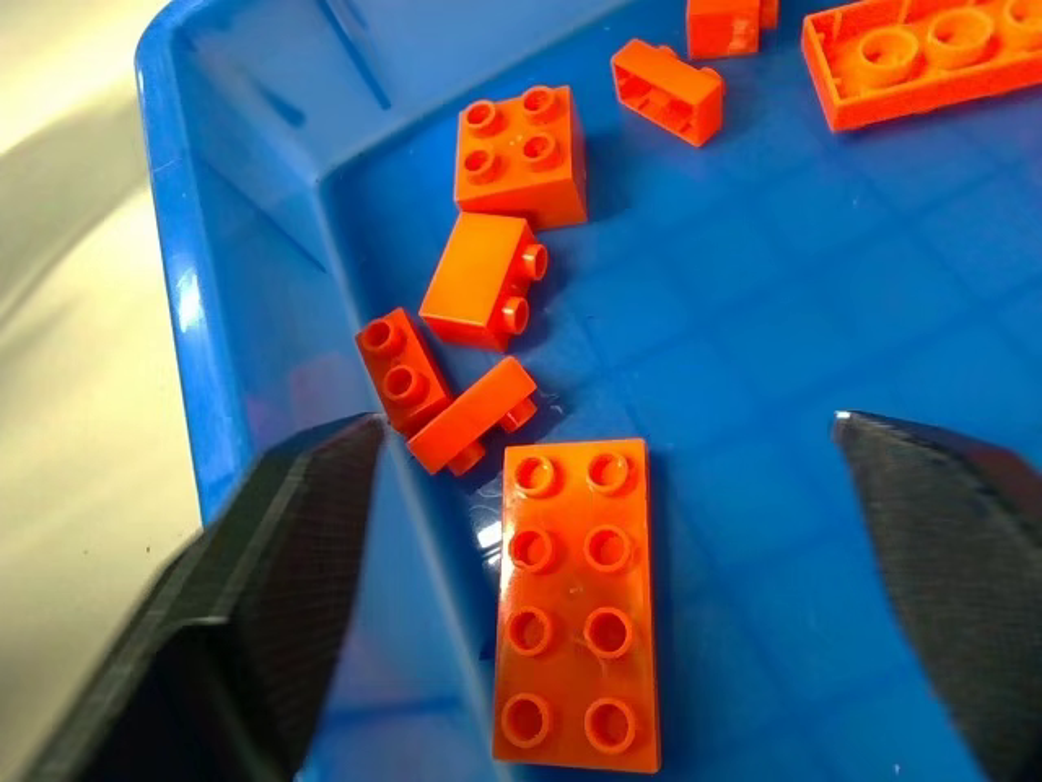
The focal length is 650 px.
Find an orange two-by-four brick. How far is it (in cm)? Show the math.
Location: (577, 688)
Edges: (499, 606), (652, 606)
Span in pixels = 652 - 499 = 153 px
Real span ~ 3.0 cm
Depth = focal length * real span / span in pixels = 650 * 3.0 / 153 = 12.7 cm
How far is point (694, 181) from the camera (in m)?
0.171
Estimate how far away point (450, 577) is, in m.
0.142
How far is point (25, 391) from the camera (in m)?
0.215
